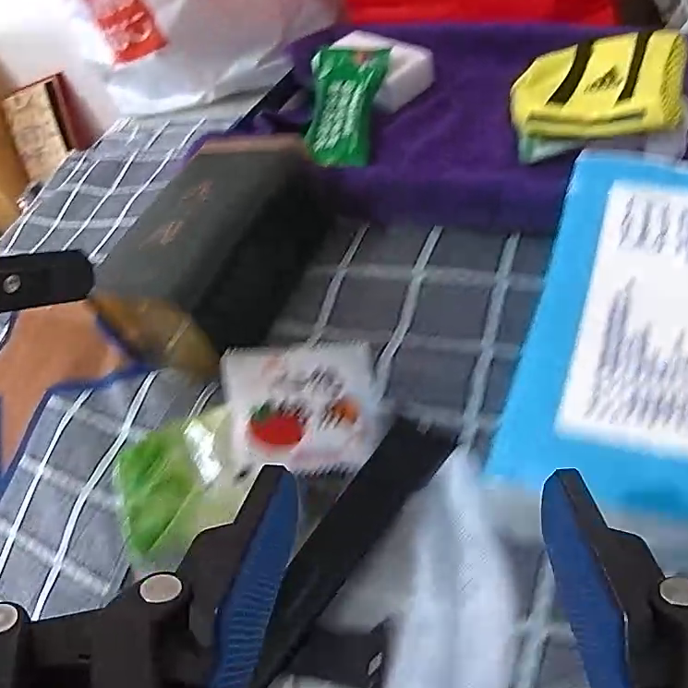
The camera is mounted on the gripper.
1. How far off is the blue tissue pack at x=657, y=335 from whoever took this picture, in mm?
~171 millimeters
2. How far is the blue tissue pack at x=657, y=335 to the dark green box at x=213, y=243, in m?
~0.186 meters
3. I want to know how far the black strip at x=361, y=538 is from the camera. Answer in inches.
~8.1 inches
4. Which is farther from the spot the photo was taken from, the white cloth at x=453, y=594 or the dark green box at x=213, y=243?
The dark green box
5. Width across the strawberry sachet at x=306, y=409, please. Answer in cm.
~6.7 centimeters
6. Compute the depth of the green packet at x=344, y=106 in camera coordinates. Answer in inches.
~14.3 inches
